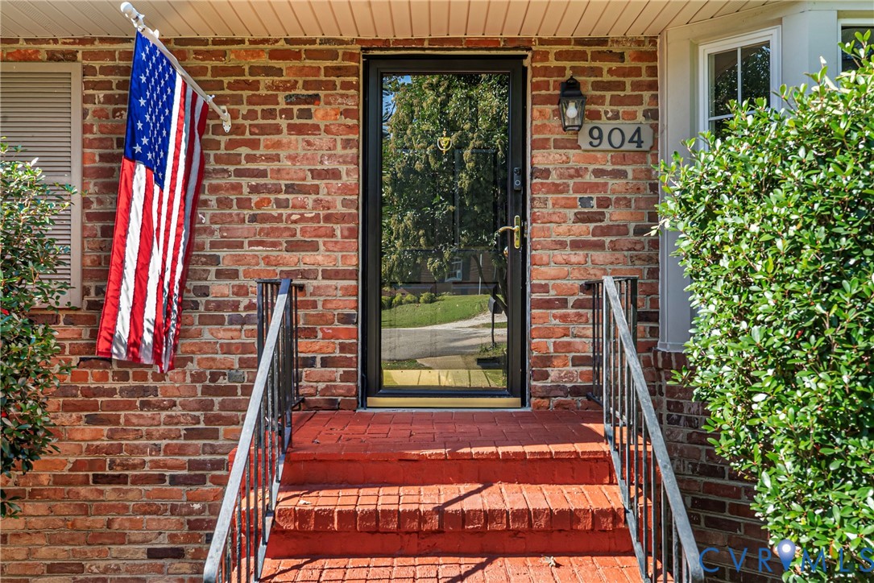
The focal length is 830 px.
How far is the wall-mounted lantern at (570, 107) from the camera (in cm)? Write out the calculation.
Edges: (572, 76), (566, 131)
Actual size ≈ 32.0 cm
Apparent size = √((572 - 566)² + (131 - 76)²) = 55 px
Depth = focal length · actual size / apparent size = 830 · 32.0 / 55 = 482.9 cm
